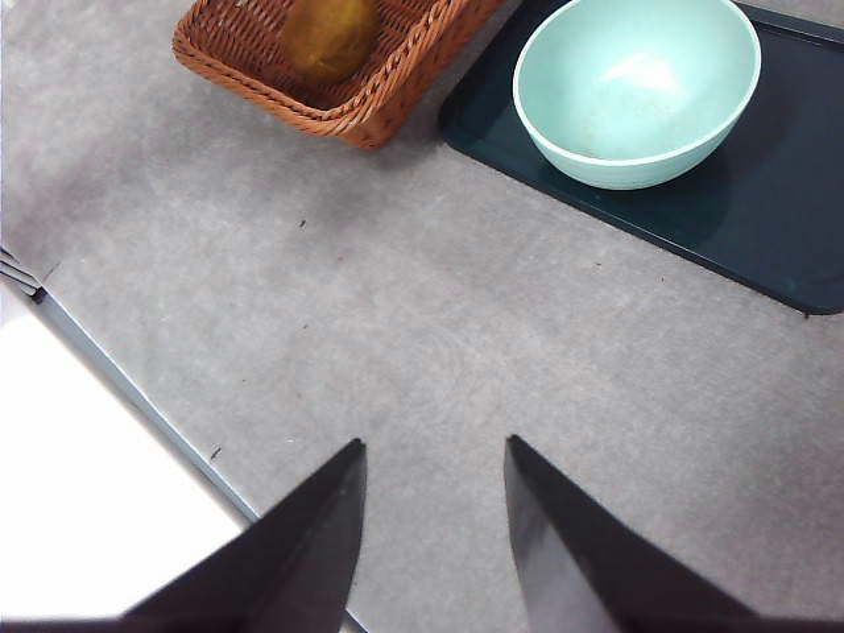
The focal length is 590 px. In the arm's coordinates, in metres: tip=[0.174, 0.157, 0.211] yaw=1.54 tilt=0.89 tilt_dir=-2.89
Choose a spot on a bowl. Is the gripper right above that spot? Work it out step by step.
Bowl: pixel (637, 86)
Spot straight below the gripper: (560, 547)
Gap right in the picture: about 0.072 m
Gap up in the picture: about 0.258 m
Picture right, in the arm's axes = (cos(yaw), sin(yaw)) = (cos(1.54), sin(1.54)) = (0.031, 1.000)
Picture up, in the arm's axes = (-sin(yaw), cos(yaw)) = (-1.000, 0.031)
Move = gap right * picture right + gap up * picture up = 0.072 * (0.031, 1.000) + 0.258 * (-1.000, 0.031) = (-0.256, 0.080) m
Target = tip + move = (0.174, 0.157) + (-0.256, 0.080) = (-0.082, 0.237) m
Length of the move = sqrt((-0.256)^2 + 0.080^2) = 0.268 m
Lined up (within 0.02 m)? 0.268 >= 0.02, so no
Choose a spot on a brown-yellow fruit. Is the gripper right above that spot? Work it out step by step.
Brown-yellow fruit: pixel (330, 33)
Spot straight below the gripper: (560, 547)
Gap right in the picture: about -0.114 m
Gap up in the picture: about 0.317 m
Picture right, in the arm's axes = (cos(yaw), sin(yaw)) = (cos(1.54), sin(1.54)) = (0.031, 1.000)
Picture up, in the arm's axes = (-sin(yaw), cos(yaw)) = (-1.000, 0.031)
Move = gap right * picture right + gap up * picture up = -0.114 * (0.031, 1.000) + 0.317 * (-1.000, 0.031) = (-0.321, -0.104) m
Target = tip + move = (0.174, 0.157) + (-0.321, -0.104) = (-0.147, 0.053) m
Length of the move = sqrt((-0.321)^2 + (-0.104)^2) = 0.337 m
Lined up (within 0.02 m)? 0.337 >= 0.02, so no
